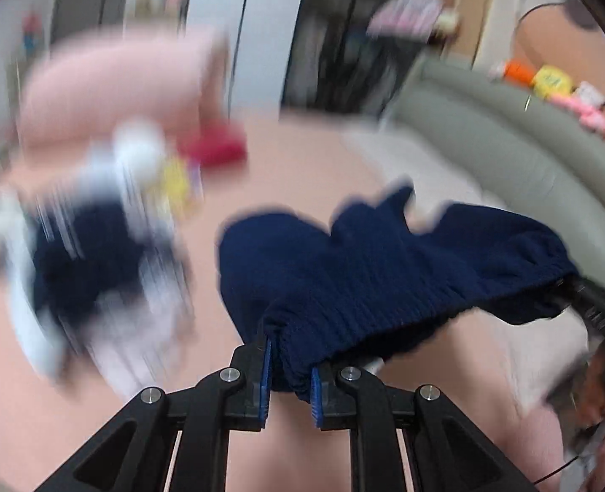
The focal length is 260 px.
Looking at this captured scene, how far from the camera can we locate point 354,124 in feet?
4.18

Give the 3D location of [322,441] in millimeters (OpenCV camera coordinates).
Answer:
(29, 244, 259)

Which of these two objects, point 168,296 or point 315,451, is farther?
point 168,296

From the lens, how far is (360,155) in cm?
101.5

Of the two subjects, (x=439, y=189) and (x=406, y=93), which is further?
(x=406, y=93)

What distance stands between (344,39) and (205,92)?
167.6 cm

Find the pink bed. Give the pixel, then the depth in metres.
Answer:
[283,175], 0.746 metres

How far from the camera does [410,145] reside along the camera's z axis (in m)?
1.14

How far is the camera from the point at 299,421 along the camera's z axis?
27.4 centimetres

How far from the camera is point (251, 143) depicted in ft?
2.96

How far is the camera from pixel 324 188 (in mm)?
740

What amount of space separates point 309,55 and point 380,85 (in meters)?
0.75

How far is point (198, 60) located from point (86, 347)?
0.85m

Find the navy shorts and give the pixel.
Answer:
(380, 272)

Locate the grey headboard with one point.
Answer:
[515, 146]

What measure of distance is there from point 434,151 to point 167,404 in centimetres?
136.1

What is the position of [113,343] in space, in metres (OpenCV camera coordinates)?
(-0.246, 0.125, 0.256)

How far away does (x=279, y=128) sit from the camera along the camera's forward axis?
112.2 cm

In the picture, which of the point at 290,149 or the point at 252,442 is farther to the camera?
the point at 290,149

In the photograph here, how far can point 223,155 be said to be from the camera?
64.3 centimetres
